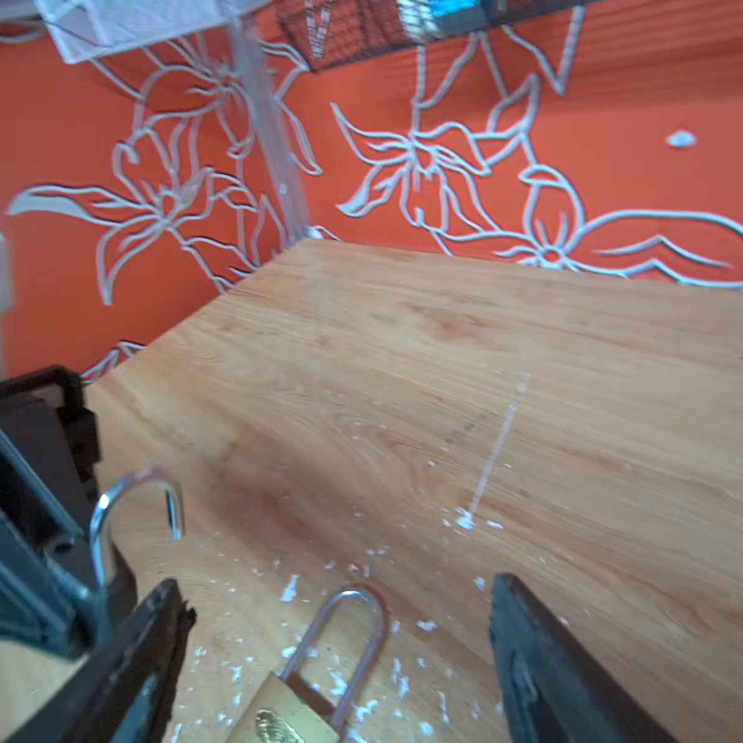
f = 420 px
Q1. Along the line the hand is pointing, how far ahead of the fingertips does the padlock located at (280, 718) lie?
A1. 2.6 inches

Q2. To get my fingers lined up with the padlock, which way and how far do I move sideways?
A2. 1.2 inches to the left

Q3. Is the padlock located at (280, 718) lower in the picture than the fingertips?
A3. yes

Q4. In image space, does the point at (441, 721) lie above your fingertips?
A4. no

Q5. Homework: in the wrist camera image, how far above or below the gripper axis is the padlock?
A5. 7.6 inches down

